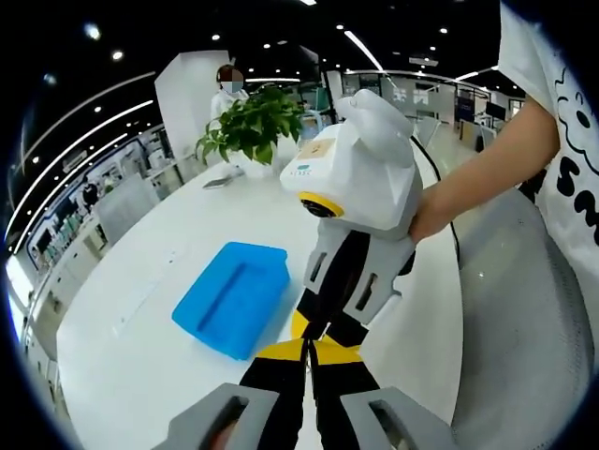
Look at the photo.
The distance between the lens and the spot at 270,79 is 3874 mm.
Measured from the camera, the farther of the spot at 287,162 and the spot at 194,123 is the spot at 194,123.
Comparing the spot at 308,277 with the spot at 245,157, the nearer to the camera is the spot at 308,277.
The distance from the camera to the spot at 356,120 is 80 mm.
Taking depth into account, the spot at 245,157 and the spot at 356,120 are 678 mm apart.
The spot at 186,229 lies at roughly 507 mm from the camera.
